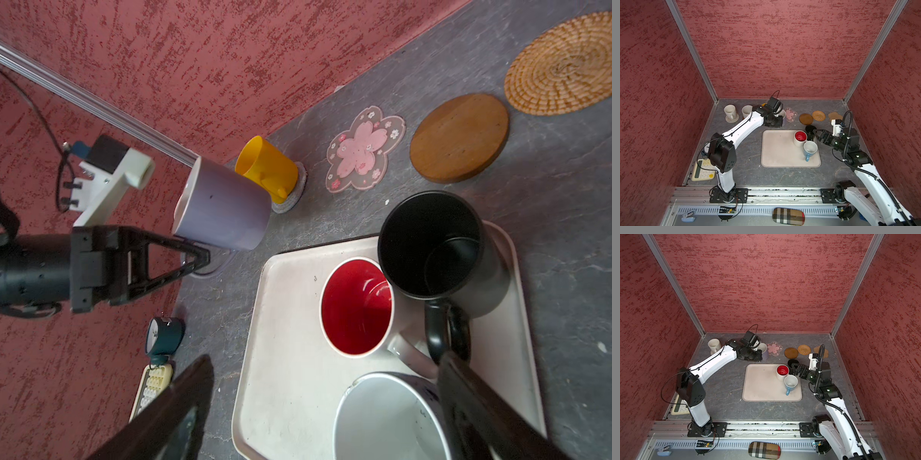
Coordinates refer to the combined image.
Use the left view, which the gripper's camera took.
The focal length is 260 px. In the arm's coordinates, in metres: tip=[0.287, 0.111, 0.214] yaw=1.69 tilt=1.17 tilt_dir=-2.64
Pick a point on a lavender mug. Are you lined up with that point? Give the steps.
Lavender mug: at (221, 207)
Where the gripper would land if it went straight down: (478, 388)
Offset right in the picture ~ -0.147 m
Offset up in the picture ~ 0.144 m
Picture right, in the arm's axes = (cos(yaw), sin(yaw)) = (cos(1.69), sin(1.69)) = (-0.119, 0.993)
Picture up, in the arm's axes = (-sin(yaw), cos(yaw)) = (-0.993, -0.119)
Move = offset right * picture right + offset up * picture up = -0.147 * (-0.119, 0.993) + 0.144 * (-0.993, -0.119) = (-0.125, -0.163) m
Target = tip + move = (0.287, 0.111) + (-0.125, -0.163) = (0.162, -0.052) m
Length of the move = sqrt((-0.125)**2 + (-0.163)**2) = 0.205 m
Lined up (within 0.02 m)? 0.205 >= 0.02, so no
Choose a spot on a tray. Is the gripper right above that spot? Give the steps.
Tray: at (289, 357)
Where the gripper would land if it went straight down: (478, 388)
Offset right in the picture ~ -0.239 m
Offset up in the picture ~ 0.039 m
Picture right, in the arm's axes = (cos(yaw), sin(yaw)) = (cos(1.69), sin(1.69)) = (-0.119, 0.993)
Picture up, in the arm's axes = (-sin(yaw), cos(yaw)) = (-0.993, -0.119)
Move = offset right * picture right + offset up * picture up = -0.239 * (-0.119, 0.993) + 0.039 * (-0.993, -0.119) = (-0.010, -0.242) m
Target = tip + move = (0.287, 0.111) + (-0.010, -0.242) = (0.277, -0.131) m
Length of the move = sqrt((-0.010)**2 + (-0.242)**2) = 0.242 m
Lined up (within 0.02 m)? 0.242 >= 0.02, so no
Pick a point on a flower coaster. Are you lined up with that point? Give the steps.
Flower coaster: at (363, 149)
Where the gripper would land if it went straight down: (478, 388)
Offset right in the picture ~ -0.078 m
Offset up in the picture ~ 0.316 m
Picture right, in the arm's axes = (cos(yaw), sin(yaw)) = (cos(1.69), sin(1.69)) = (-0.119, 0.993)
Picture up, in the arm's axes = (-sin(yaw), cos(yaw)) = (-0.993, -0.119)
Move = offset right * picture right + offset up * picture up = -0.078 * (-0.119, 0.993) + 0.316 * (-0.993, -0.119) = (-0.305, -0.115) m
Target = tip + move = (0.287, 0.111) + (-0.305, -0.115) = (-0.018, -0.004) m
Length of the move = sqrt((-0.305)**2 + (-0.115)**2) = 0.326 m
Lined up (within 0.02 m)? 0.326 >= 0.02, so no
